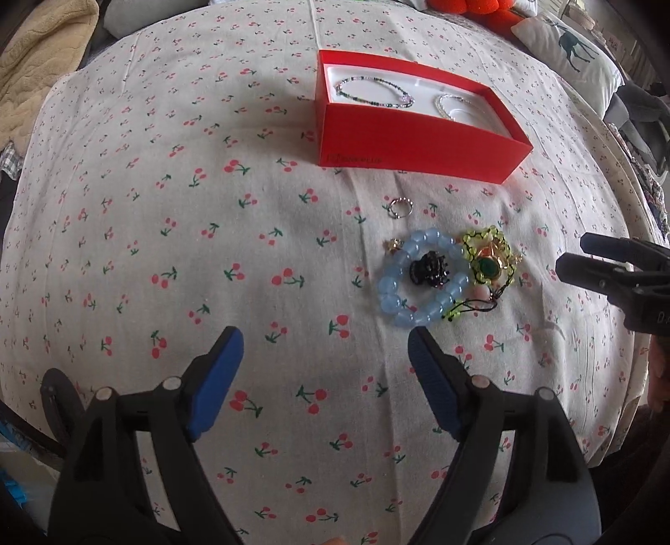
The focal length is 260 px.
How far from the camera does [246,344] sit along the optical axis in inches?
4.90

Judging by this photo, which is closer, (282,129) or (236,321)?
(236,321)

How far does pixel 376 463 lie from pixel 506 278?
144 mm

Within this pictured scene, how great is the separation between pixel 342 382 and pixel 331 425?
23mm

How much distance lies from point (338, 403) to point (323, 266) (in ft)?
0.24

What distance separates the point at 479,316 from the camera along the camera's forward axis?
0.14m

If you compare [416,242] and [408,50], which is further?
[408,50]

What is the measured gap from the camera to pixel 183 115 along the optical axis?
0.18 metres

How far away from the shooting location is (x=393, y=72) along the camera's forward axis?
164 mm

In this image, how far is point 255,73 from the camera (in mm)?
198

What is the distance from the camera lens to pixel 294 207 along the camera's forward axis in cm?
15.2

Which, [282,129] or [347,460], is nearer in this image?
[347,460]

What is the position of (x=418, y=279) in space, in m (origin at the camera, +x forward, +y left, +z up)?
(0.144, -0.056, -0.008)

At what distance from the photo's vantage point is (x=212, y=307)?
0.13m

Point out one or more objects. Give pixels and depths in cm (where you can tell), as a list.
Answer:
- red jewelry box [414, 138]: 14.2 cm
- green bead bracelet [488, 260]
- blue bead bracelet [423, 285]
- small silver ring [399, 207]

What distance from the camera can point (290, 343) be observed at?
0.13 metres

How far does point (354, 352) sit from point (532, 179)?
243mm

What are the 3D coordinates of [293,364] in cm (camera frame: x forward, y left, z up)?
(12.1, 1.5, -4.9)
